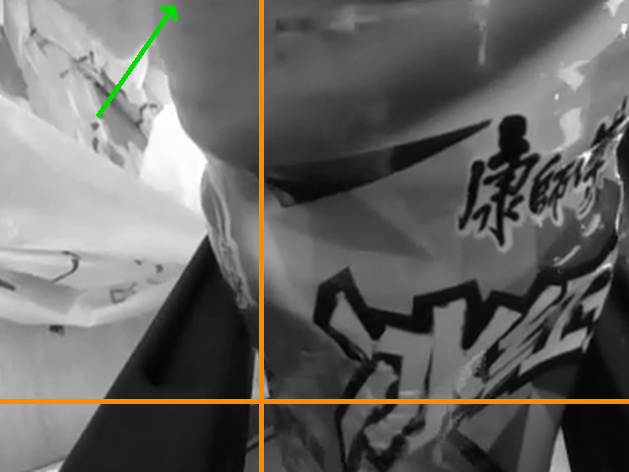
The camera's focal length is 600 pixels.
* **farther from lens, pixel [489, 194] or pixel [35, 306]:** pixel [35, 306]
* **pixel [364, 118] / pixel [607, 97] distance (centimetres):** 2.7
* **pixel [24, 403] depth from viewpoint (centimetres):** 18.5
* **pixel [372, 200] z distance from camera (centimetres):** 6.5
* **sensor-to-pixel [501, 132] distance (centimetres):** 6.1
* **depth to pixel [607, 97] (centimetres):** 6.3
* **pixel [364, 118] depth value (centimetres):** 6.1
